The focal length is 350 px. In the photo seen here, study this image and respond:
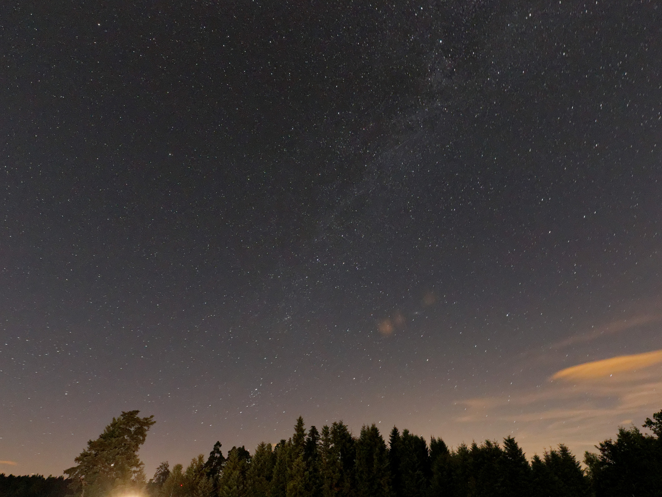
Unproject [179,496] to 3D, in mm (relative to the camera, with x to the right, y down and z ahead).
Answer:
(-28838, 48039, 67763)

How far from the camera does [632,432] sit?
48756 millimetres

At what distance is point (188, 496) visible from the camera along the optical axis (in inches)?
2613

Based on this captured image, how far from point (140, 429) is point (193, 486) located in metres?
15.1

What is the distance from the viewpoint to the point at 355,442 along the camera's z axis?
185 ft

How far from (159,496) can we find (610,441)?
8513 cm

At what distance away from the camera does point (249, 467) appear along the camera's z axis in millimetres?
61249

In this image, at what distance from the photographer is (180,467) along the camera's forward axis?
73.3 m

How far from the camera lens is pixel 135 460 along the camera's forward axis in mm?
68366

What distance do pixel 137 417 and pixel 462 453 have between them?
61.3 m

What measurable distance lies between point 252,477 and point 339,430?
667 inches

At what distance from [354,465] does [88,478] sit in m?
46.7

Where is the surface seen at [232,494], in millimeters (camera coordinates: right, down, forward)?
(-15880, 40634, 57590)

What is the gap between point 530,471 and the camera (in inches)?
1719

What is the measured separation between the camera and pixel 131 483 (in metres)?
67.1

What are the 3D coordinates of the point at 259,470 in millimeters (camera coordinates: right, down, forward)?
(-12074, 38386, 59797)

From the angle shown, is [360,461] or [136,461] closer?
[360,461]

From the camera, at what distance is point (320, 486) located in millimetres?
50996

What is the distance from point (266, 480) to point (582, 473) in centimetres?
4976
